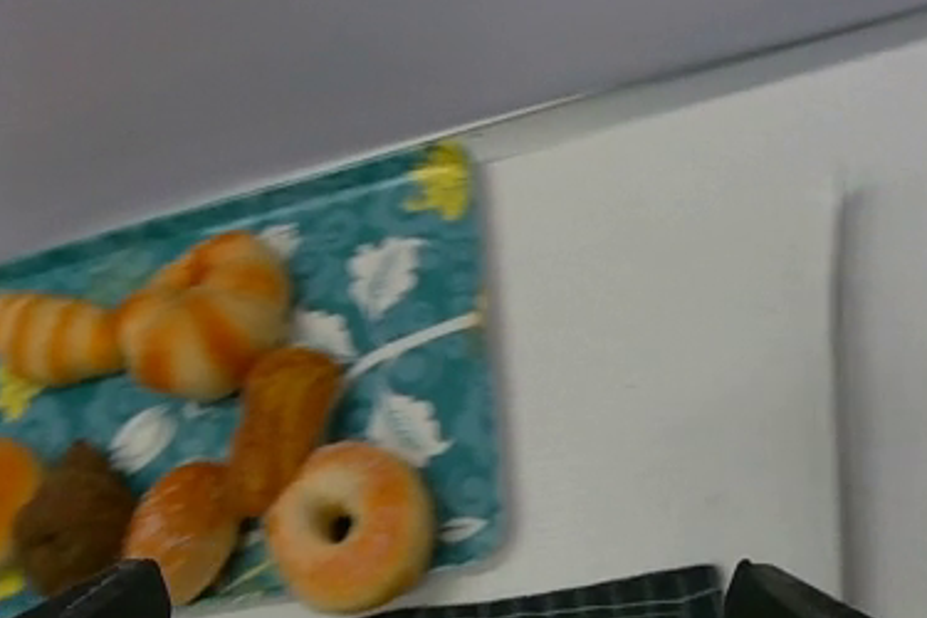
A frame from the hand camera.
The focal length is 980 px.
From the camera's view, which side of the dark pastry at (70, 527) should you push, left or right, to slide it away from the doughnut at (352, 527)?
right
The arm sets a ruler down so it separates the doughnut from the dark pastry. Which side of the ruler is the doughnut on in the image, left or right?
right
